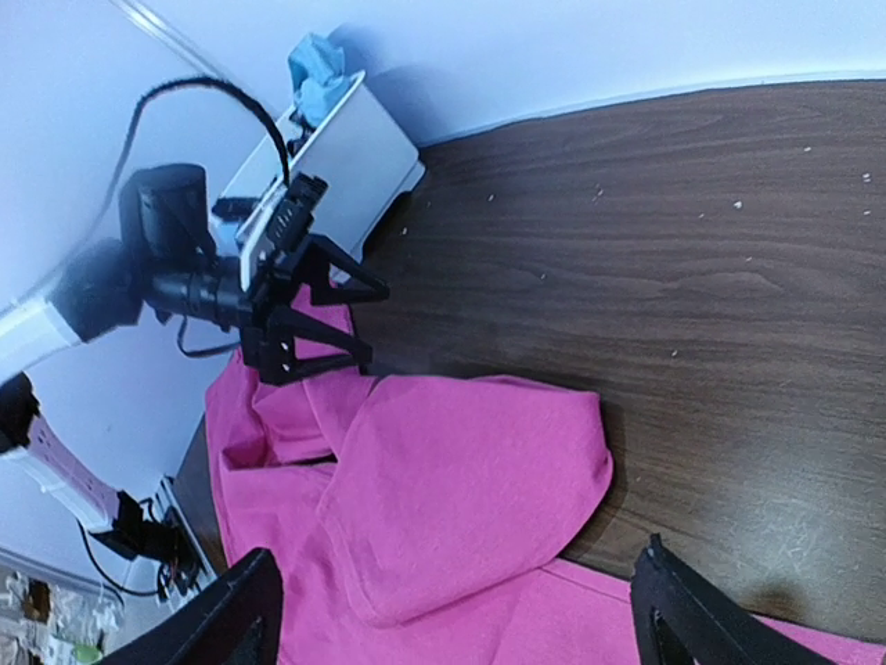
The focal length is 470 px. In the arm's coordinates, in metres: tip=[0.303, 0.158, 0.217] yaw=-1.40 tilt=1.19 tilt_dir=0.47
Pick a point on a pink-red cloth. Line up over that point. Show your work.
Pink-red cloth: pixel (417, 543)
Spot straight below the gripper: (670, 601)
Offset right in the picture ≈ -0.176 m
Offset up in the picture ≈ 0.068 m
Picture right, in the arm's axes = (cos(yaw), sin(yaw)) = (cos(-1.40), sin(-1.40)) = (0.170, -0.985)
Picture up, in the arm's axes = (-sin(yaw), cos(yaw)) = (0.985, 0.170)
Move = offset right · picture right + offset up · picture up = -0.176 · (0.170, -0.985) + 0.068 · (0.985, 0.170) = (0.037, 0.185) m
New position = tip + move = (0.303, 0.158) + (0.037, 0.185) = (0.340, 0.343) m
Length of the move = √(0.037² + 0.185²) = 0.189 m
Lined up to begin with (within 0.02 m)? 0.189 ≥ 0.02, so no
